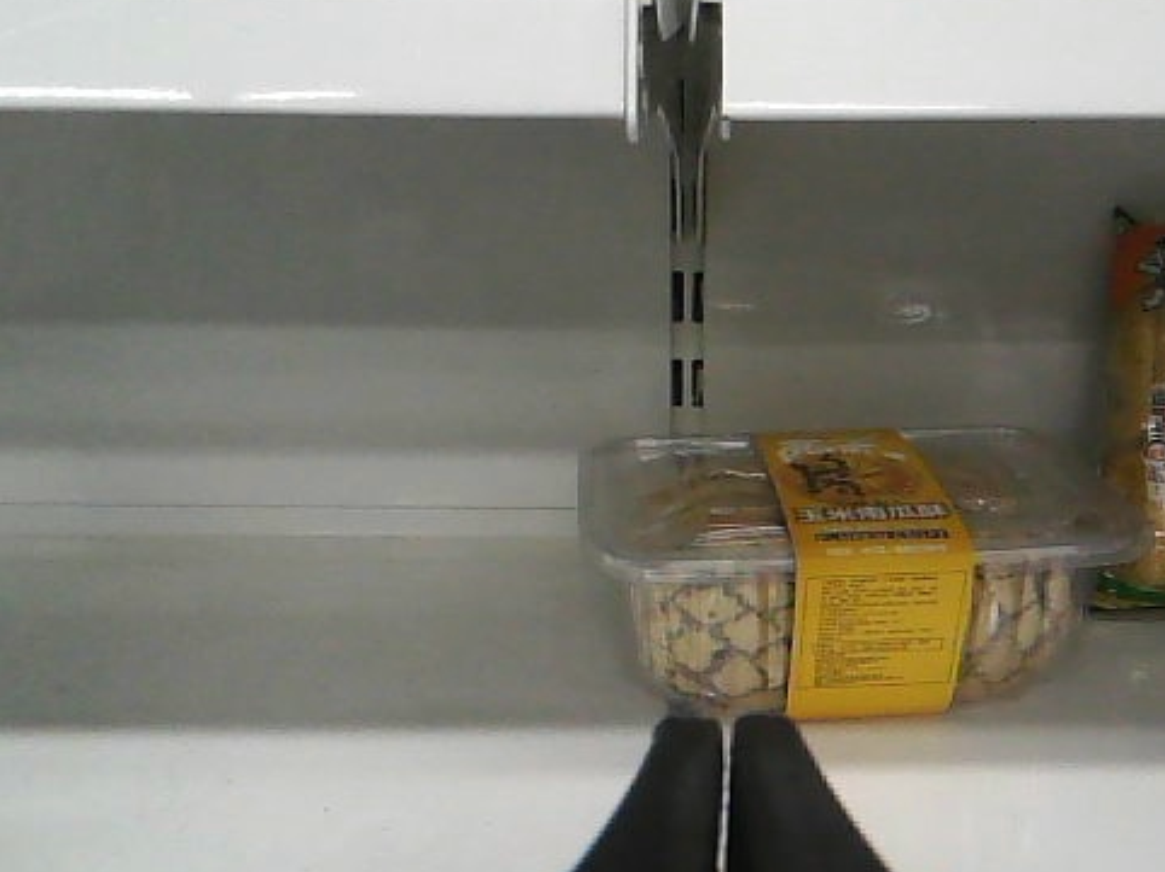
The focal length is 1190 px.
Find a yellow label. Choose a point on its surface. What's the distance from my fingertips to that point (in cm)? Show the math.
Where the fingertips would meet: at (734, 802), depth ~ 12.0 cm
Yellow label: at (883, 542), depth ~ 47.8 cm
Forward = object depth - fingertip depth = 47.8 - 12.0 = 35.8 cm
Right of the fingertips ~ 6.0 cm
Down from the fingertips ~ -1.6 cm
Total distance = sqrt(forward**2 + right**2 + down**2) = sqrt(35.8**2 + 6.0**2 + (-1.6)**2) = 36.3 cm
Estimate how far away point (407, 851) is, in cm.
44.6
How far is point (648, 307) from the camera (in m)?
0.653
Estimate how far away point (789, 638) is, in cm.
49.5
